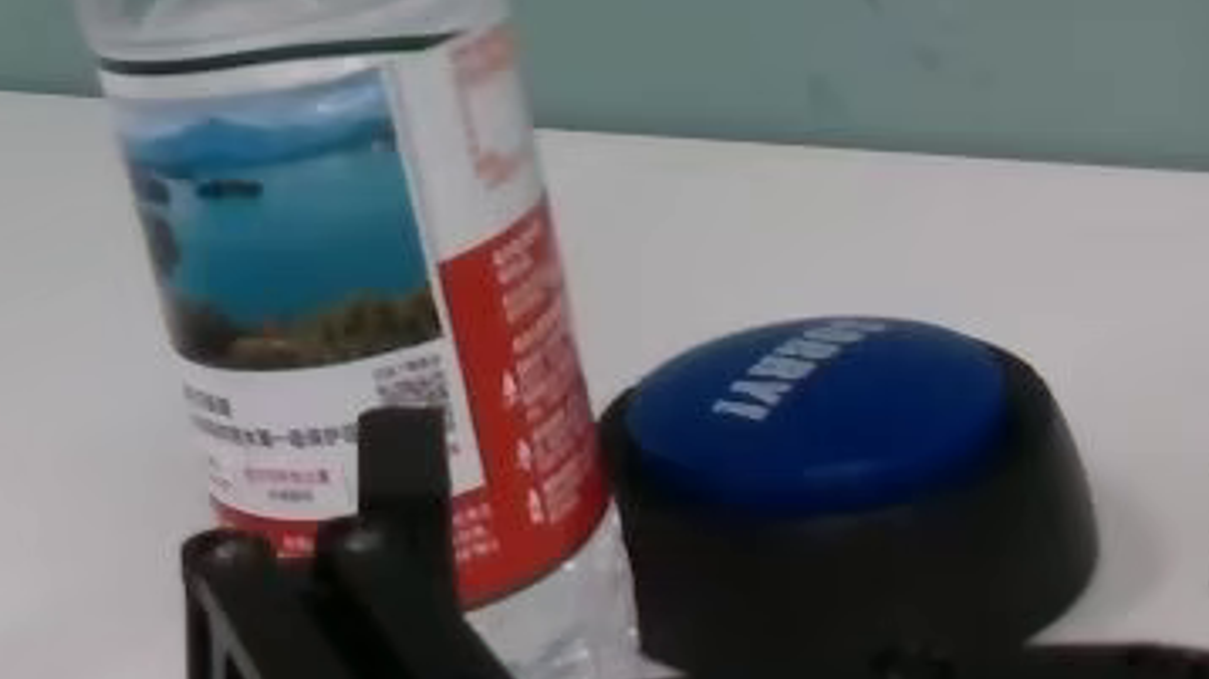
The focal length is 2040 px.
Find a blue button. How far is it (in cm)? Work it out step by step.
Location: (832, 413)
Opposite edges: (630, 432), (1007, 401)
Size in the image = sqrt((1007 - 630)**2 + (432 - 401)**2) = 378 px
Real size ~ 6.3 cm
Distance from the camera = focal length * real size / size in the image = 2040 * 6.3 / 378 = 34.0 cm
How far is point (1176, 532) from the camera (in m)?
0.359
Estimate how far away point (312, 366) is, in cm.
29.3
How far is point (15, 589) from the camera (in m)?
0.430
